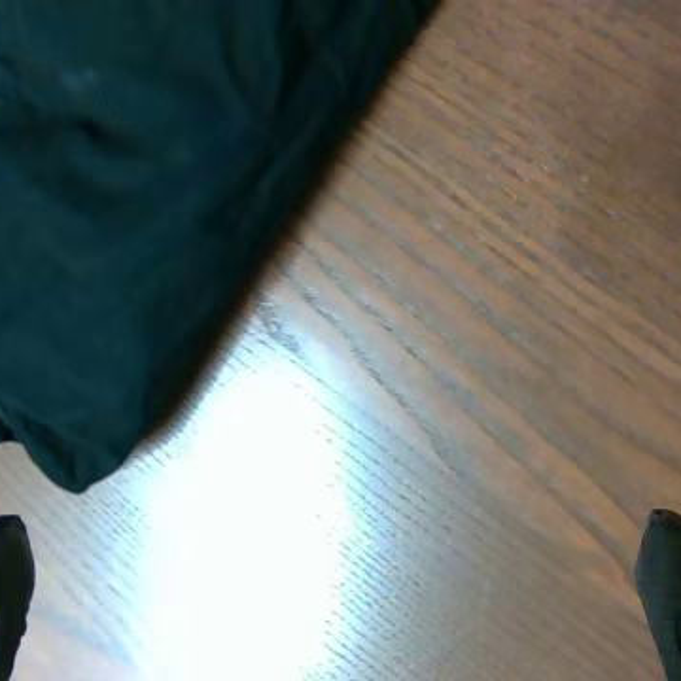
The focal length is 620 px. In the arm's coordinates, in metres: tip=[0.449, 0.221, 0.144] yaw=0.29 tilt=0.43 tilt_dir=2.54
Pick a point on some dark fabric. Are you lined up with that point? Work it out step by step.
Dark fabric: pixel (17, 205)
Where the gripper would land: (439, 391)
Error right in the image ≈ -0.157 m
Error up in the image ≈ 0.070 m
Image right, in the arm's axes = (cos(yaw), sin(yaw)) = (cos(0.29), sin(0.29)) = (0.958, 0.286)
Image up, in the arm's axes = (-sin(yaw), cos(yaw)) = (-0.286, 0.958)
Move = error right * image right + error up * image up = -0.157 * (0.958, 0.286) + 0.070 * (-0.286, 0.958) = (-0.170, 0.022) m
Goal = tip + move = (0.449, 0.221) + (-0.170, 0.022) = (0.279, 0.243) m
Length of the move = sqrt((-0.170)^2 + 0.022^2) = 0.171 m
Lined up (within 0.02 m)? 0.171 >= 0.02, so no
